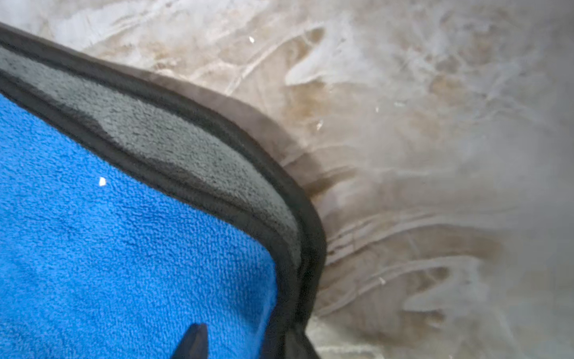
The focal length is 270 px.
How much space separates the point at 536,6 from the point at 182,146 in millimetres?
125

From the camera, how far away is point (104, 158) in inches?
4.14

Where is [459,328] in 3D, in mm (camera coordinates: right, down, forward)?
(64, 53, 112)

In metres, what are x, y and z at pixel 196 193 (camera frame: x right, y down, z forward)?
(-0.038, 0.005, 0.106)

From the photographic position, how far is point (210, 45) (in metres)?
0.104

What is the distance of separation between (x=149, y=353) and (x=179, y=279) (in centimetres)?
3.8

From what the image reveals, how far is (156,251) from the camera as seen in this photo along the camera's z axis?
0.351 ft

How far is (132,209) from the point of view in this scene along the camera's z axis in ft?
0.348

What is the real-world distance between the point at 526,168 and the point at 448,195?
0.078 ft

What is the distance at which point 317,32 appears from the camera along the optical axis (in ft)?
0.331

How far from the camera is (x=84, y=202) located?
0.107m

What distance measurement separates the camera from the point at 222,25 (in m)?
0.103

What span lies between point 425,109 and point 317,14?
0.162ft

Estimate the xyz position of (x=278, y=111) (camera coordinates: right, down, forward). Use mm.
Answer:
(-4, -25, 106)

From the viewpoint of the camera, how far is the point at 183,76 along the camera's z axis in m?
0.107

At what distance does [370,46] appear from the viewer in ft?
0.330

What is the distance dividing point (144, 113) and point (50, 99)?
50 mm

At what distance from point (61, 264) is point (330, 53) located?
0.146 metres
